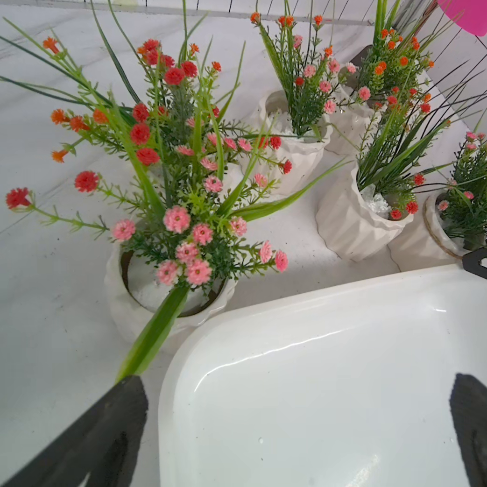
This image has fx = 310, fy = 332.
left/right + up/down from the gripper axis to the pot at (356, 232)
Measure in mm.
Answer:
Right: 69 mm; down: 79 mm
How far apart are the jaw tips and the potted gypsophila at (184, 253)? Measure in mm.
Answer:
About 78 mm
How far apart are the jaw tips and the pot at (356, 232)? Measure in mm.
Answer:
About 246 mm
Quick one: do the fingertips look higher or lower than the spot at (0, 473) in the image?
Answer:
Higher
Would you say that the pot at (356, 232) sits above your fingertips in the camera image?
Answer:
Yes
